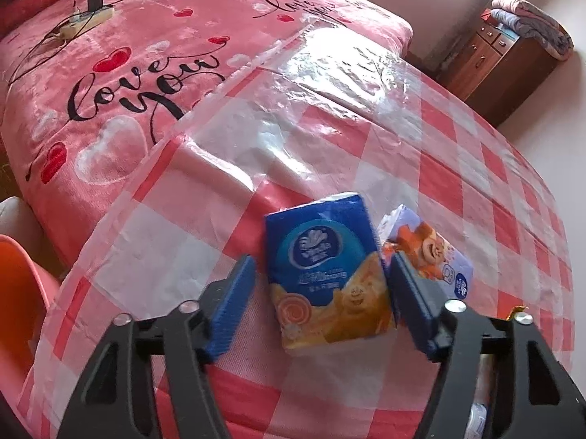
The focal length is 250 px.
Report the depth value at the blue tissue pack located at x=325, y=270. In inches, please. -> approximately 4.4 in
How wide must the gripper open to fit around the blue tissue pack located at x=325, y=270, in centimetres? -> approximately 5.3 cm
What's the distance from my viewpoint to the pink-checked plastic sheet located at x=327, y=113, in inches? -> approximately 7.9 in
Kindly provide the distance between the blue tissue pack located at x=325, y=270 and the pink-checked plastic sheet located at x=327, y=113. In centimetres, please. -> approximately 13.6 cm
